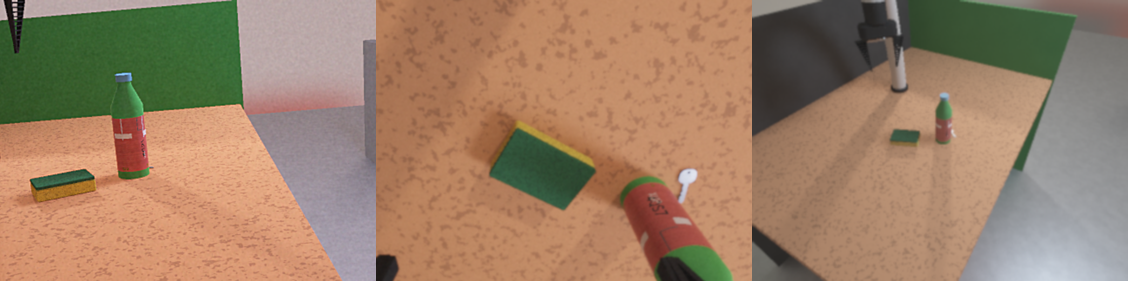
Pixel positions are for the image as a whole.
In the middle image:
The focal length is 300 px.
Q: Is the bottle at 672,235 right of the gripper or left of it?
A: Right!
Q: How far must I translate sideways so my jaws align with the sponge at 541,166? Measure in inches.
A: Just about 0.7 inches right.
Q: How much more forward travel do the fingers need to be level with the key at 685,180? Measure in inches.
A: That'd be 10.1 inches.
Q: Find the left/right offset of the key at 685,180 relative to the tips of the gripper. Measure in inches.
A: Probably 7.9 inches right.
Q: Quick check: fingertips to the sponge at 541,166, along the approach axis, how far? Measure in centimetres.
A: I'd say 22.8 centimetres.
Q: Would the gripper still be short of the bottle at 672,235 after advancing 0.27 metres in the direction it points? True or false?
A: False.
